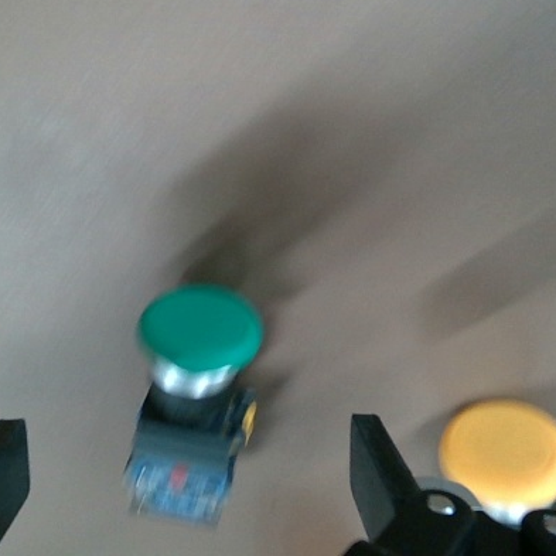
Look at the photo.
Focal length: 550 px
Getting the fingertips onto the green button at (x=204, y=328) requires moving 4 millimeters to the right, 29 millimeters up and 7 millimeters forward.
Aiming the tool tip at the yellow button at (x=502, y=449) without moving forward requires 97 millimeters to the right and 9 millimeters down.
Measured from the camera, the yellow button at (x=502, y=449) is 170 millimeters away.
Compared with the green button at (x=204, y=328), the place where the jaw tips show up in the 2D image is lower.
